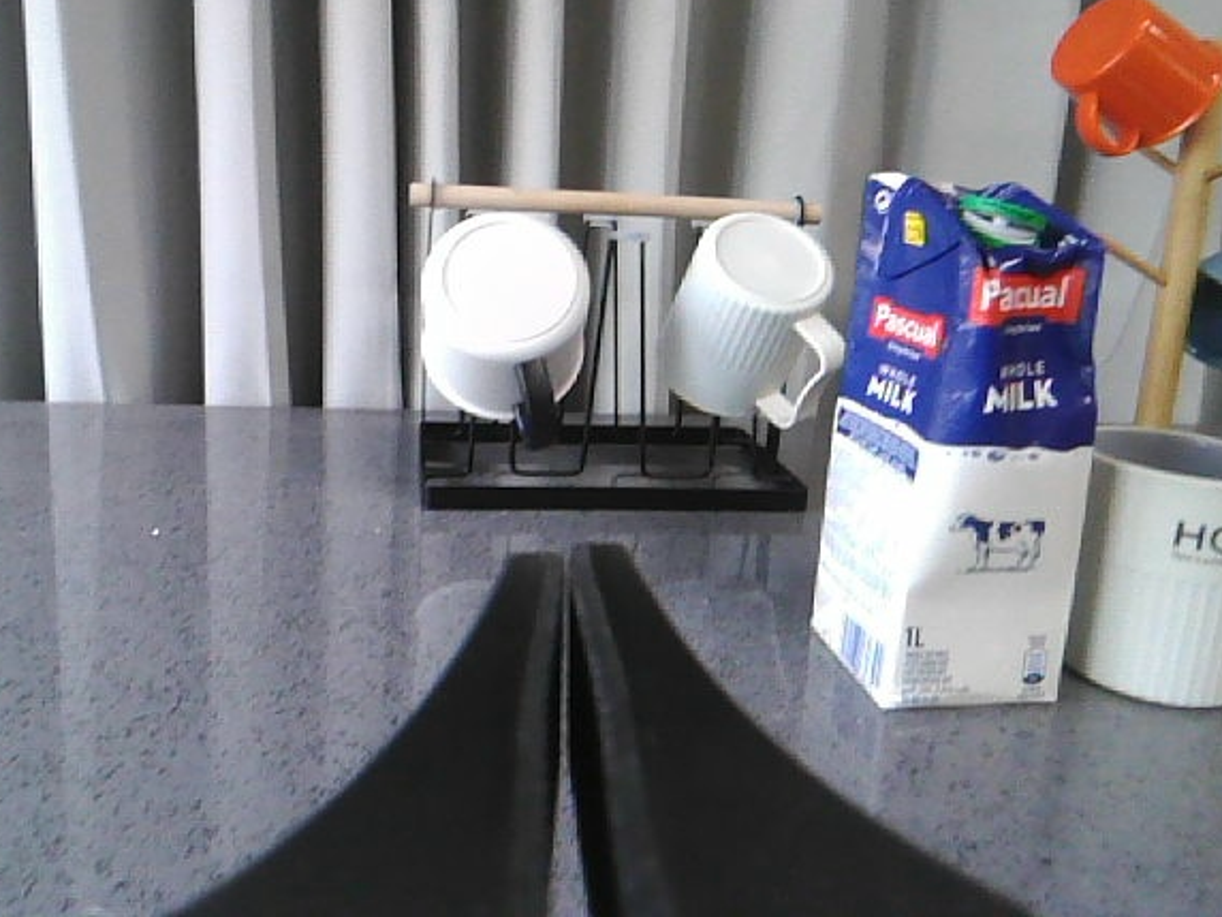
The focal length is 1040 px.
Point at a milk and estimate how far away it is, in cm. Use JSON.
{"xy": [962, 452], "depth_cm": 38.1}
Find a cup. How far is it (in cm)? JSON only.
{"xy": [1182, 565], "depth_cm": 40.9}
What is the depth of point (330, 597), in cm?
47.8
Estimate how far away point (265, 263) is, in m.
0.73
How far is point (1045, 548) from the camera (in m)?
0.40
